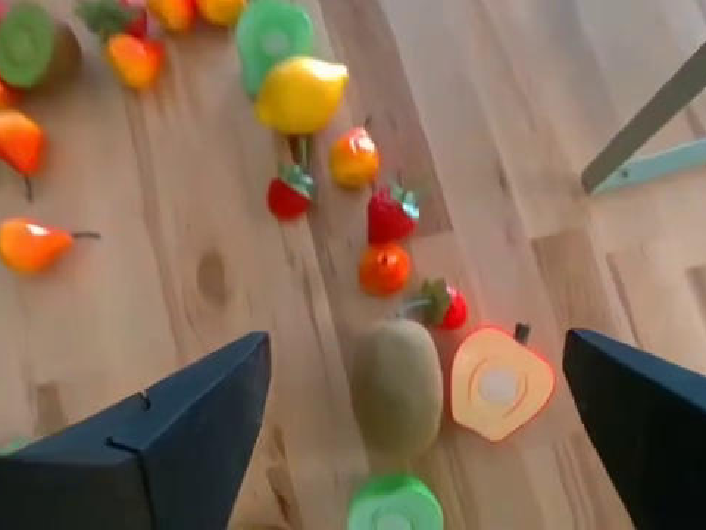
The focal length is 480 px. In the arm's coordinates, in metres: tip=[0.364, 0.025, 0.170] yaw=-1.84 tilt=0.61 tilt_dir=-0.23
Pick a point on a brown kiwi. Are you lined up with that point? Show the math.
Brown kiwi: pixel (397, 386)
Where the gripper would land if lowered vertically: (410, 368)
Offset right in the image ≈ -0.007 m
Offset up in the image ≈ -0.009 m
Image right, in the arm's axes = (cos(yaw), sin(yaw)) = (cos(-1.84), sin(-1.84)) = (-0.266, -0.964)
Image up, in the arm's axes = (-sin(yaw), cos(yaw)) = (0.964, -0.266)
Move = offset right × image right + offset up × image up = -0.007 × (-0.266, -0.964) + (-0.009) × (0.964, -0.266) = (-0.007, 0.009) m
New position = tip + move = (0.364, 0.025) + (-0.007, 0.009) = (0.357, 0.034) m
Length of the move = √((-0.007)² + 0.009²) = 0.011 m
Lined up (within 0.02 m)? 0.011 < 0.02, so yes
